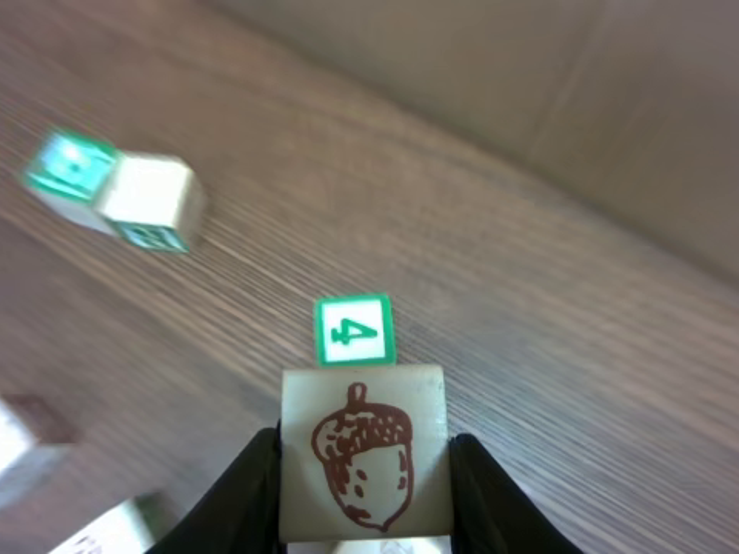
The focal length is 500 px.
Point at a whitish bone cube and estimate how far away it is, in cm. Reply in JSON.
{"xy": [364, 416], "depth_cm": 9.0}
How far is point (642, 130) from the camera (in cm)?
20.0
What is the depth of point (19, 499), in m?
0.195
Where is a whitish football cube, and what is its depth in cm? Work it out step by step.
Location: (151, 205)
Edge pixels: (138, 246), (168, 155)
Span in pixels = sqrt((168 - 138)**2 + (246 - 155)**2) = 96 px
True span ~ 4.4 cm
Depth = focal length * true span / span in pixels = 500 * 4.4 / 96 = 22.9 cm
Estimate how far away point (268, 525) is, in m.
0.079
